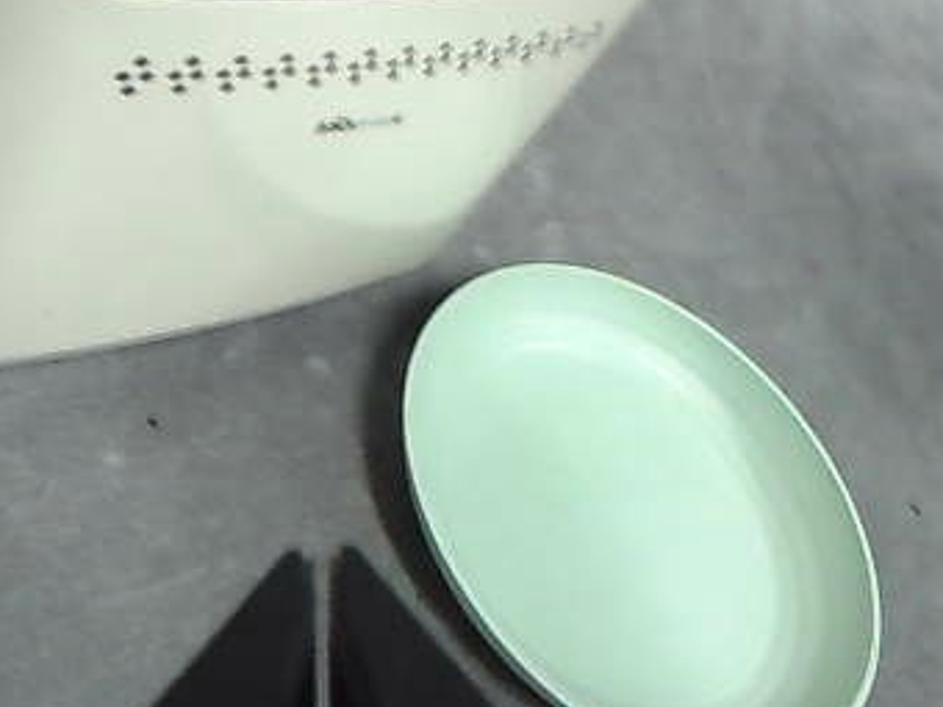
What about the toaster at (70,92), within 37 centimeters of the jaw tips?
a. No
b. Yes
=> b
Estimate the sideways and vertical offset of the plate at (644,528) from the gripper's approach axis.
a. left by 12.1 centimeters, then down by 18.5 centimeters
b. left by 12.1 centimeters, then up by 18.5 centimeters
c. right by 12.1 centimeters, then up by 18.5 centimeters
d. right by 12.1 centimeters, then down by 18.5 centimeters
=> d
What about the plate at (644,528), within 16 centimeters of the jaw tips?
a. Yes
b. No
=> b
